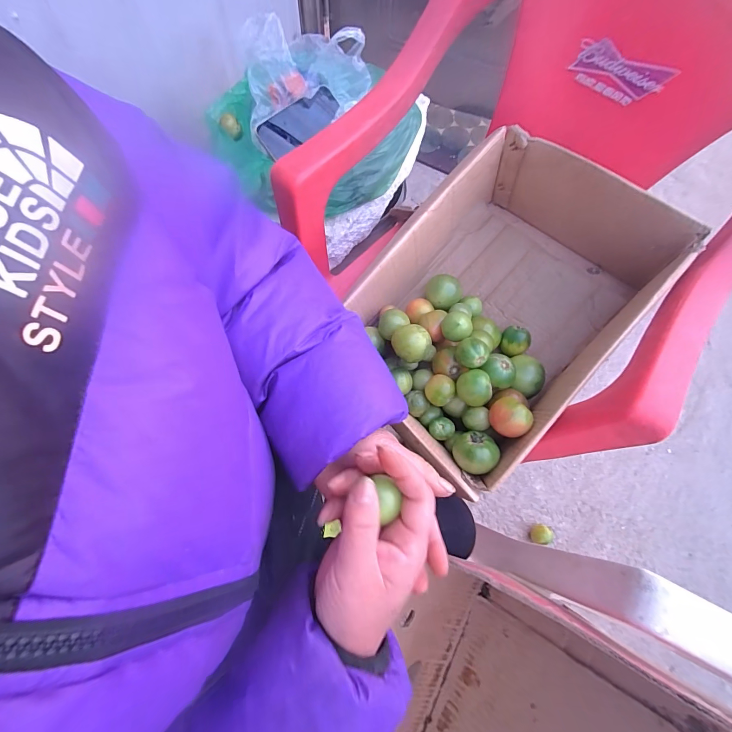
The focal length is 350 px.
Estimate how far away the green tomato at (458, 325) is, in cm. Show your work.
Endpoints: (440, 327), (473, 327)
Physical span ≈ 4.6 cm
Span in pixels = 473 - 440 = 33 px
Depth = focal length · physical span / span in pixels = 350 · 4.6 / 33 = 48.8 cm
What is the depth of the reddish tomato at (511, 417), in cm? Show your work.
Endpoints: (489, 417), (533, 417)
Physical span ≈ 5.7 cm
Span in pixels = 533 - 489 = 44 px
Depth = focal length · physical span / span in pixels = 350 · 5.7 / 44 = 45.3 cm
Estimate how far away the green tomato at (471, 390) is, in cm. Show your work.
Endpoints: (474, 369), (474, 407)
Physical span ≈ 5.1 cm
Span in pixels = 407 - 369 = 38 px
Depth = focal length · physical span / span in pixels = 350 · 5.1 / 38 = 47.0 cm
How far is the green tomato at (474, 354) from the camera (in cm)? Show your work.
Endpoints: (454, 353), (490, 352)
Physical span ≈ 4.9 cm
Span in pixels = √((490 - 454)² + (353 - 352)²) = 36 px
Depth = focal length · physical span / span in pixels = 350 · 4.9 / 36 = 47.6 cm
